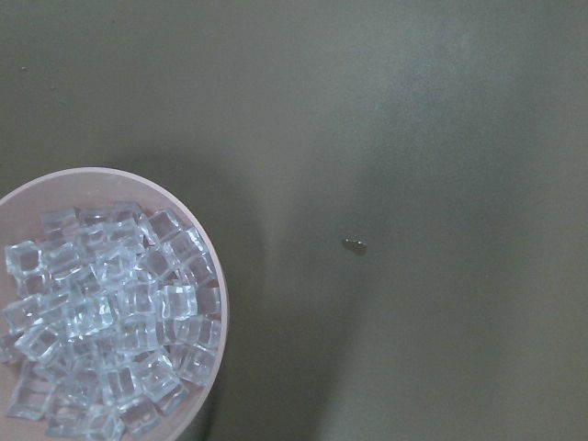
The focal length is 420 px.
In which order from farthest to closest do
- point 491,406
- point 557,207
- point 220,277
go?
point 557,207 > point 491,406 > point 220,277

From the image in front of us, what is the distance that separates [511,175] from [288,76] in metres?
0.214

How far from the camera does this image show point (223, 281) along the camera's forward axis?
271 millimetres

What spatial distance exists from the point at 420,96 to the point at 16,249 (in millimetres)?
354

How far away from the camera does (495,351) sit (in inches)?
13.21

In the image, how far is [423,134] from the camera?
37.2 centimetres

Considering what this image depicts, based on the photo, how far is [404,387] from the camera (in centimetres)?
33.7

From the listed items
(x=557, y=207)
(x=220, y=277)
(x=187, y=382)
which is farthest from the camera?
(x=557, y=207)

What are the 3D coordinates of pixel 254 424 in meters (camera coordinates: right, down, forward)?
(-0.032, 0.165, 0.343)

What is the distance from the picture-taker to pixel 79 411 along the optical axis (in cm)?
30.0

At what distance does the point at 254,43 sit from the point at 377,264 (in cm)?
23.5

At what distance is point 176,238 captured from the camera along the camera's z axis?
1.040ft

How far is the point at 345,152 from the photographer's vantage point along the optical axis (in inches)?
14.77

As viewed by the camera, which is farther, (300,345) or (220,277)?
(300,345)

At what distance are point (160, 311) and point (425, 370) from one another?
0.211m

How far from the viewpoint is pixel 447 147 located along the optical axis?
367 mm

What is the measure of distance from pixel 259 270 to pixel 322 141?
12.7 cm

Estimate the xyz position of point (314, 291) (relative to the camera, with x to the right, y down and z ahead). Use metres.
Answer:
(0.016, 0.061, 0.357)

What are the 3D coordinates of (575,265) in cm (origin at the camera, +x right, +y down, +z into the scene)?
(22.6, 3.7, 34.1)

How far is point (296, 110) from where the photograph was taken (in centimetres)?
38.7

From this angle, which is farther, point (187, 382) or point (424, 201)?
point (424, 201)

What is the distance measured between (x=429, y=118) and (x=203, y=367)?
0.277 meters

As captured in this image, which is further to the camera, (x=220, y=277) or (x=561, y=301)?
(x=561, y=301)
